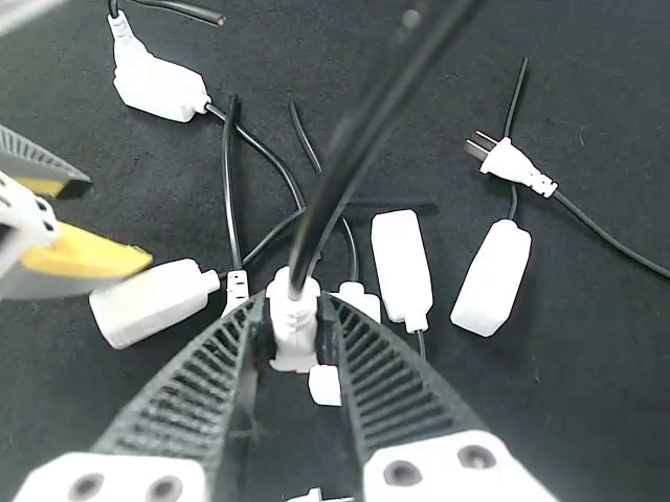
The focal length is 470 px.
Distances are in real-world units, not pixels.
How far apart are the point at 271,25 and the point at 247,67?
0.042 meters

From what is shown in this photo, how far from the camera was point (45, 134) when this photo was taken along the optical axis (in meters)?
0.298

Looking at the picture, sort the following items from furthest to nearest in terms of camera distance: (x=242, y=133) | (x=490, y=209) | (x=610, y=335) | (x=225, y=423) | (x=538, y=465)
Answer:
1. (x=242, y=133)
2. (x=490, y=209)
3. (x=610, y=335)
4. (x=538, y=465)
5. (x=225, y=423)

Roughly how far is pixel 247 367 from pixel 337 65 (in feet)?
0.817

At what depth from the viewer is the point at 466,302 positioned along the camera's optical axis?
0.214 meters

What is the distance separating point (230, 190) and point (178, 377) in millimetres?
178

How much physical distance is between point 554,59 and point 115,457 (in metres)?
0.323

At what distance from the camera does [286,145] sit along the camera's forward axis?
0.931ft

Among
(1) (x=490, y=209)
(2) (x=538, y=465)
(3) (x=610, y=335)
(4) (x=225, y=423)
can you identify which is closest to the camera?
(4) (x=225, y=423)

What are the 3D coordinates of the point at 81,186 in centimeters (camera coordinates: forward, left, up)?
(22.7, 11.8, 2.7)

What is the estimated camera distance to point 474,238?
0.817 feet

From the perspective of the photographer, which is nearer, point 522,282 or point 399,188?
point 522,282

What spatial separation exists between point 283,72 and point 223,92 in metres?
0.041

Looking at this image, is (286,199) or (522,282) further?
(286,199)

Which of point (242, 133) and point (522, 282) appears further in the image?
point (242, 133)

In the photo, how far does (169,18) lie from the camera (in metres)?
0.341

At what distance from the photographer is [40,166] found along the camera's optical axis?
0.208 meters

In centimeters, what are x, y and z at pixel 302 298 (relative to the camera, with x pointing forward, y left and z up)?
(12.1, 0.7, -1.4)

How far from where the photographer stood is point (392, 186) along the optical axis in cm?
26.6

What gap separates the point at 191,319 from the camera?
0.238 m

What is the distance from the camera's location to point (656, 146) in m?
0.268

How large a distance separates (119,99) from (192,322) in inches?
6.46

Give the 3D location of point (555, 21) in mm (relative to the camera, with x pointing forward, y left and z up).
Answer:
(317, -150, 148)
